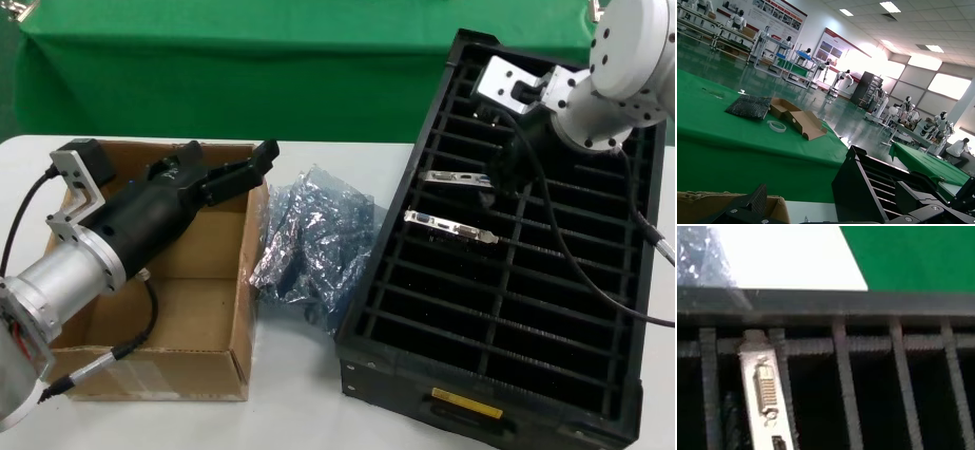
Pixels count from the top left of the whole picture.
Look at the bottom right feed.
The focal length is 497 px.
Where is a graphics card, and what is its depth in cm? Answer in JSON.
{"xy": [765, 427], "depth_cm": 23.2}
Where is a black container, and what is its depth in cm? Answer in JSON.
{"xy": [758, 302], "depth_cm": 24.7}
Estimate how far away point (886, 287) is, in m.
0.846
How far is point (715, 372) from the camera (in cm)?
24.4
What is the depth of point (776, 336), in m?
0.256
